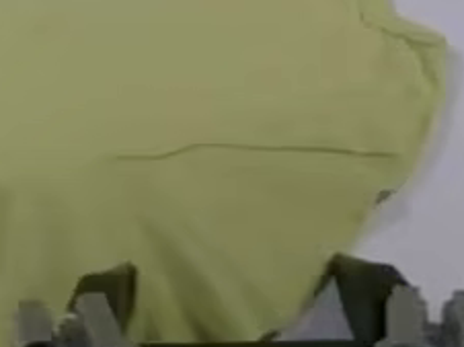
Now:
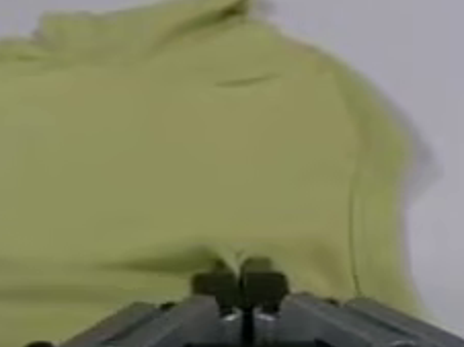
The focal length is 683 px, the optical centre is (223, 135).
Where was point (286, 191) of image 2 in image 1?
[283, 33]
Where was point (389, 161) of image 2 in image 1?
[364, 18]
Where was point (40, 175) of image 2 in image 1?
[85, 24]
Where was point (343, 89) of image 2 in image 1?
out of view
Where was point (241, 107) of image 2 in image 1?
out of view
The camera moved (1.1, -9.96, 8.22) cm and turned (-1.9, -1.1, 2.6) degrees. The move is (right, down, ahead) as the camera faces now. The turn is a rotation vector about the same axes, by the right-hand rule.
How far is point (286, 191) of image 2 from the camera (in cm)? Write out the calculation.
Same point in image 1: (283, 33)
Lens distortion: small
With the camera's turn undone = (283, 33) rotated by (1.9, 1.1, -2.6) degrees = (291, 7)
Shift in y = 7 - 191 = -184 px
Pixels from centre = 7 - 135 = -128 px
Depth = (focal length * move down - pixels from centre * move ahead) / shift = (683 * (-9.96) - (-128) * 8.22) / (-184) = (-6802.68 - (-1052.16)) / (-184) = -5750.52 / (-184) = 31.3 cm
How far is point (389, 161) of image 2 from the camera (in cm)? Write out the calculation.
Same point in image 1: (364, 18)
Lens distortion: small
With the camera's turn undone = (364, 18) rotated by (1.9, 1.1, -2.6) degrees = (373, -13)
Shift in y = -13 - 161 = -174 px
Pixels from centre = -13 - 135 = -148 px
Depth = (focal length * move down - pixels from centre * move ahead) / shift = (683 * (-9.96) - (-148) * 8.22) / (-174) = (-6802.68 - (-1216.56)) / (-174) = -5586.12 / (-174) = 32.1 cm
